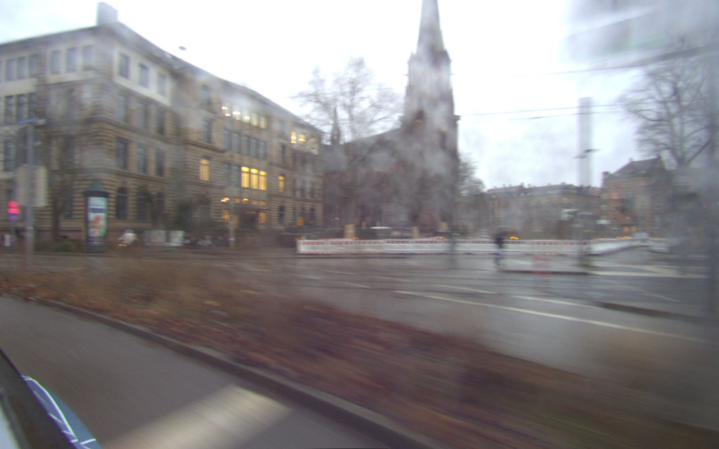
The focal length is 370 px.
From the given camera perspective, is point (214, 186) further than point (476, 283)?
Yes

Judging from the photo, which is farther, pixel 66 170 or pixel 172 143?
pixel 172 143

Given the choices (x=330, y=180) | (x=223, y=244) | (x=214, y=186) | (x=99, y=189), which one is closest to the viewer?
(x=99, y=189)

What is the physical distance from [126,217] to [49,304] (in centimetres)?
3366

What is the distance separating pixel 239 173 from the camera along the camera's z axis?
50.4 meters

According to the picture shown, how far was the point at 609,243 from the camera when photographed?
2998 centimetres

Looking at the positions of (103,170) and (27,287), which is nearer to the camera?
(27,287)

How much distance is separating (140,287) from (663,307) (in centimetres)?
1091

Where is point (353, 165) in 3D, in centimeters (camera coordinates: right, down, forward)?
(-8, -630, 4206)

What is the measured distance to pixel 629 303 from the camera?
24.9 feet

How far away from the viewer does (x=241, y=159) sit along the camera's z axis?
165 feet

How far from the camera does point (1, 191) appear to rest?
37261mm

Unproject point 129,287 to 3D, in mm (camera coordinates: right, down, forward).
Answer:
(-4935, 1379, 8230)

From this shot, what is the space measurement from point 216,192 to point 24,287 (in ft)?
127

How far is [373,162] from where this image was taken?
39.4 m

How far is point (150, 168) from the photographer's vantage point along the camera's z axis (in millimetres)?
39242

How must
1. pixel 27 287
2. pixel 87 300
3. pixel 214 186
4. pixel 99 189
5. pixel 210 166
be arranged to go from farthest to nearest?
1. pixel 210 166
2. pixel 214 186
3. pixel 99 189
4. pixel 27 287
5. pixel 87 300

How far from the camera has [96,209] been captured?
88.7 ft

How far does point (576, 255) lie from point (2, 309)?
98.3ft

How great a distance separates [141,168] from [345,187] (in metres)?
22.9

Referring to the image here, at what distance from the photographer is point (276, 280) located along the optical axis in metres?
12.3

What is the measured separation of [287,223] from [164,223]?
23.2 m

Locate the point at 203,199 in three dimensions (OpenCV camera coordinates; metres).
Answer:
(-14.69, -2.21, 36.59)
